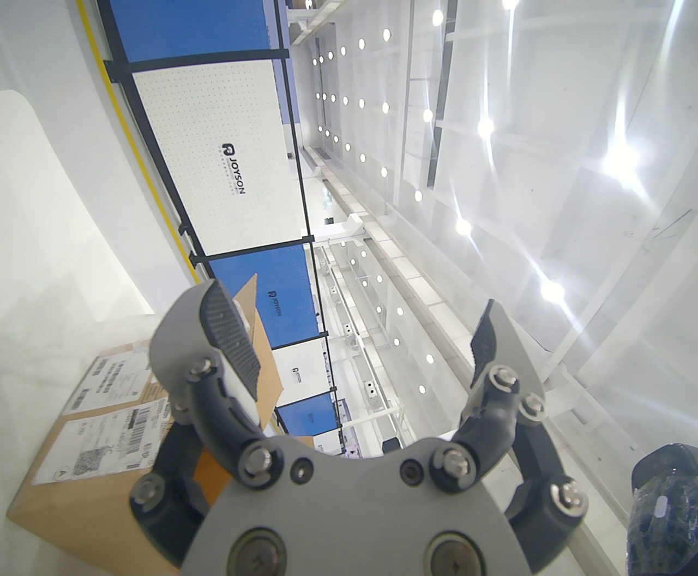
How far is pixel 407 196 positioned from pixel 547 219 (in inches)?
168.19

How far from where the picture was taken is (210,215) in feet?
7.49

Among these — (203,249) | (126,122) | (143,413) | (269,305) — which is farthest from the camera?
(269,305)

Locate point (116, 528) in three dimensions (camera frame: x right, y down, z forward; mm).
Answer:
(-192, 192, 184)

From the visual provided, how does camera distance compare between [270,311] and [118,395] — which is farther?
[270,311]

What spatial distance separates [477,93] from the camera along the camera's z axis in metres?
4.71

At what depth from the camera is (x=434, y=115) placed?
5.82 metres

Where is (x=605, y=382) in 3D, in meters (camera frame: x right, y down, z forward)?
(3.585, 1.355, 3.511)

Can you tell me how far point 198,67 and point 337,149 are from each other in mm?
9493

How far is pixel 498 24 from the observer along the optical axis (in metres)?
3.96

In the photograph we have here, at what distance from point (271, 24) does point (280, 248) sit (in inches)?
68.33

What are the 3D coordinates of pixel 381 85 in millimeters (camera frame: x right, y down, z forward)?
(735, -5790, 7241)

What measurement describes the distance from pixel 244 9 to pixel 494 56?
465.3cm

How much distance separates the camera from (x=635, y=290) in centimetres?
308.2

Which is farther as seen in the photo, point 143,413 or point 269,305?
point 269,305

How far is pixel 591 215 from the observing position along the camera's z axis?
3.52 metres

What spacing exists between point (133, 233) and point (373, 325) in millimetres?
7222

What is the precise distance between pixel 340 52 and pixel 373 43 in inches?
72.29

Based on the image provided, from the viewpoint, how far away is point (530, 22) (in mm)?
3463

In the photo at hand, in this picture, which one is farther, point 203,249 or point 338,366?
point 338,366

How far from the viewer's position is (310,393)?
4.49 m

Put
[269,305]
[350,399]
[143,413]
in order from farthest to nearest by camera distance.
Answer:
[350,399], [269,305], [143,413]

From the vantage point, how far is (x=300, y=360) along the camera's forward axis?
386.3cm
